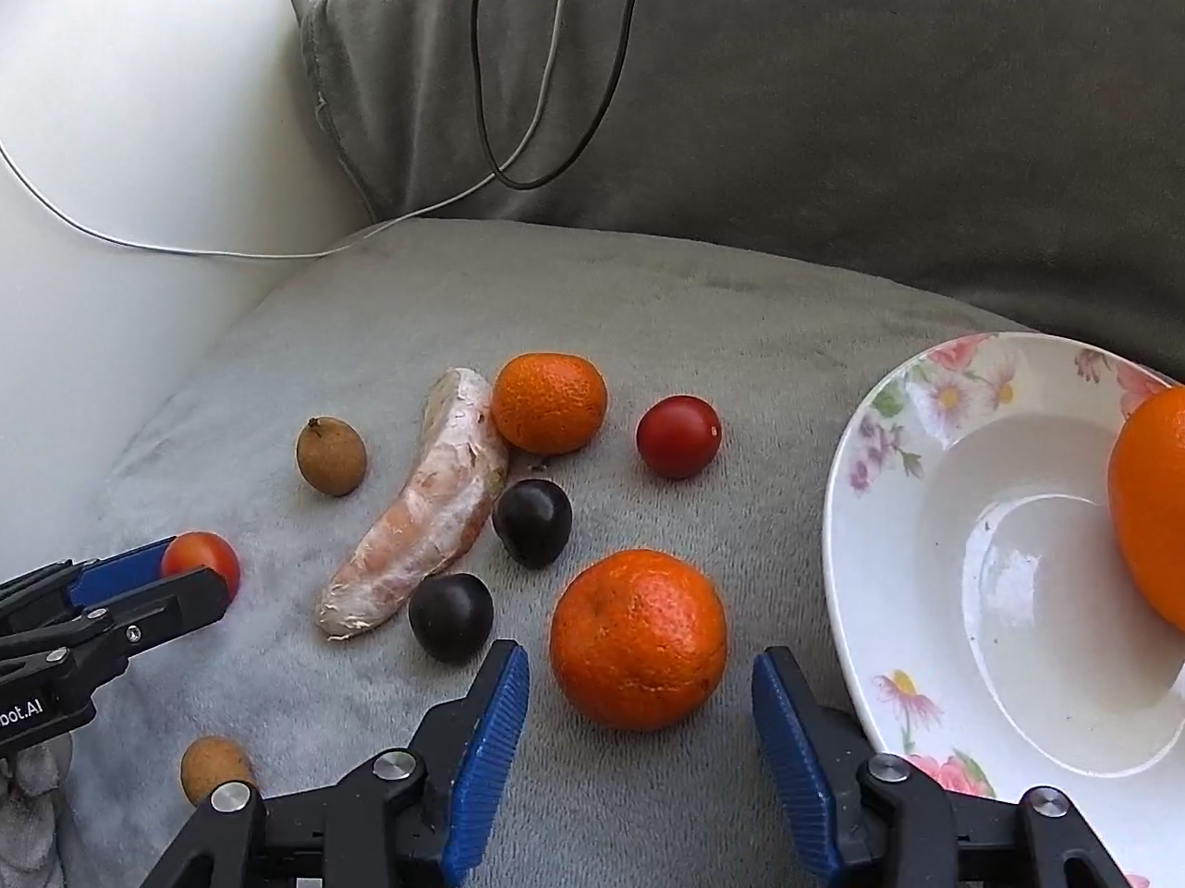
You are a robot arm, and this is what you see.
How wide is the cherry tomato where the fingers would close on it (inches)? Number only.
1.0
The flowered plate at (909, 448) from the smaller tangerine at (550, 404), distance (inches)? Number only.
4.1
farther from camera: the flowered plate or the smaller tangerine?
smaller tangerine
Report the point-to-point distance between the peeled pomelo segment at (428, 504) and the cherry tomato at (679, 436). (Unit: inches) Number only.
3.0
